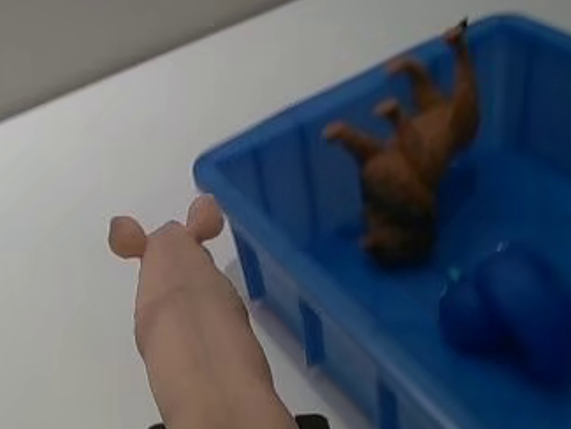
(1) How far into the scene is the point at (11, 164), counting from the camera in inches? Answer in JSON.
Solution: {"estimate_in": 16.3}
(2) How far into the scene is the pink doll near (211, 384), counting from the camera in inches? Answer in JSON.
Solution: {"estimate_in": 6.0}
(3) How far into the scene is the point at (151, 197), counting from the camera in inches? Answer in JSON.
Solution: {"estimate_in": 14.9}
